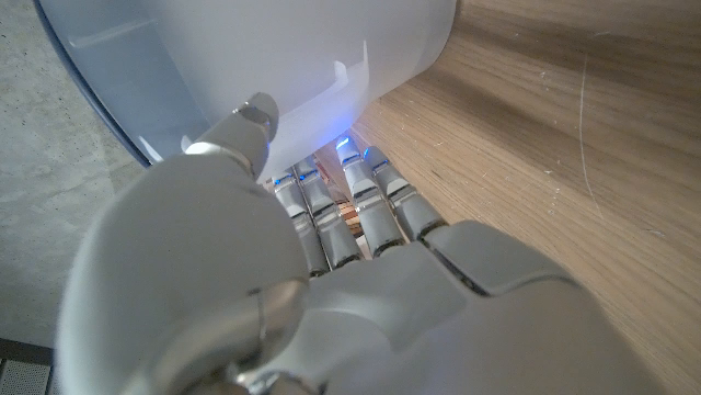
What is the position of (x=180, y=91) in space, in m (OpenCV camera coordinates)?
(-0.094, -0.059, 0.140)

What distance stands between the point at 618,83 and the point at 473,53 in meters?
0.105

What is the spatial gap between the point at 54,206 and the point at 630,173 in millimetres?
1468

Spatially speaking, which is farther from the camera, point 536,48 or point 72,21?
point 536,48

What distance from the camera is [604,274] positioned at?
206mm

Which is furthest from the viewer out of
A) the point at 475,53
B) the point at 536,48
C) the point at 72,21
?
the point at 475,53

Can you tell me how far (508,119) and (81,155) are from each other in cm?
124.9

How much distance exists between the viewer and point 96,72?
0.125 m

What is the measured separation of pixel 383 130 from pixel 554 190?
266 millimetres

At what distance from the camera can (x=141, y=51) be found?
129 mm

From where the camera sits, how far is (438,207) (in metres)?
0.383

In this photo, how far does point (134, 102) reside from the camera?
0.437 ft

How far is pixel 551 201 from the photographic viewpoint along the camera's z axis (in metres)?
0.218

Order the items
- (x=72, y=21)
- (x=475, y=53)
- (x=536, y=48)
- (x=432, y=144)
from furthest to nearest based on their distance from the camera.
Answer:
(x=432, y=144), (x=475, y=53), (x=536, y=48), (x=72, y=21)

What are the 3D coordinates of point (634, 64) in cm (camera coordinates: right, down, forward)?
(16.5, -7.3, 14.0)

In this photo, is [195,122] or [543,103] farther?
[543,103]

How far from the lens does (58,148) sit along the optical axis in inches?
32.38

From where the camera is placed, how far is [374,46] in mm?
186

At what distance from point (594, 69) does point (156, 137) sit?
271mm

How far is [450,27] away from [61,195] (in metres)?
1.325

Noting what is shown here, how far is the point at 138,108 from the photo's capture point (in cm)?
13.5

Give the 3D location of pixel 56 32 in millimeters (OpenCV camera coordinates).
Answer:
(-138, -75, 118)
